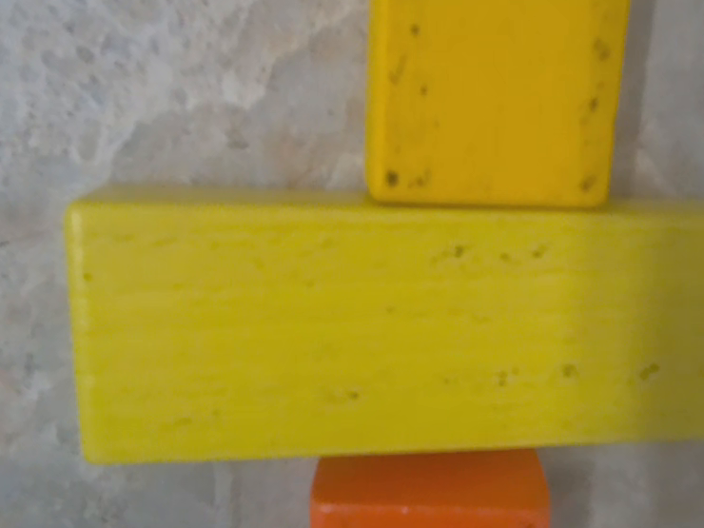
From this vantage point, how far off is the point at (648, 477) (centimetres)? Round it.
About 10 centimetres

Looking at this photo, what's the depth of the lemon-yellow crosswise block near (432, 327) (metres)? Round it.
About 0.08 metres

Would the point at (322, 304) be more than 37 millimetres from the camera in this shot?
Yep

